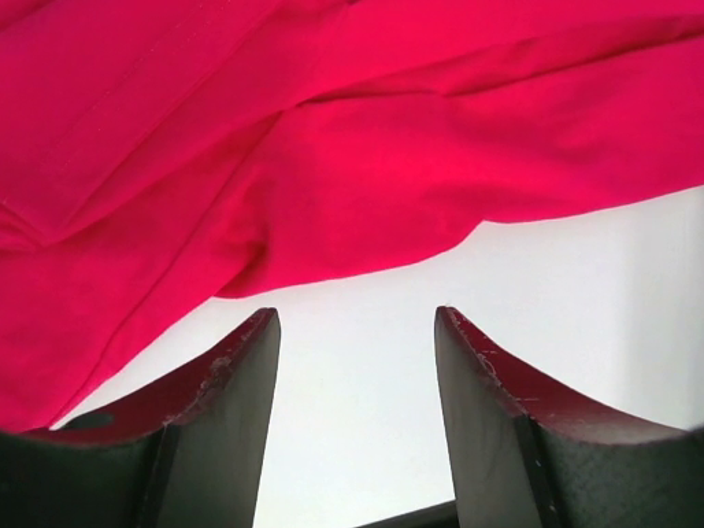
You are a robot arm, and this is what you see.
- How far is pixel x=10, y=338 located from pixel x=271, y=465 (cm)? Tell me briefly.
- The distance from pixel x=10, y=338 to pixel x=271, y=465 is 15.8 cm.
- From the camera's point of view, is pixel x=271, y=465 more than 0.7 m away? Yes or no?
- no
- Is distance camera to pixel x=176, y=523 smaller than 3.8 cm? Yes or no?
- no
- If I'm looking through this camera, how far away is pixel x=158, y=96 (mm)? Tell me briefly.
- From the lens, pixel x=158, y=96 is about 228 mm away.
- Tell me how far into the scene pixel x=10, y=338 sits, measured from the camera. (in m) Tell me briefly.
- The z-distance from the camera to pixel x=10, y=338 is 0.227 m.
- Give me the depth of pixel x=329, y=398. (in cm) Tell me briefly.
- The range from the camera to pixel x=329, y=398 is 31.3 cm.
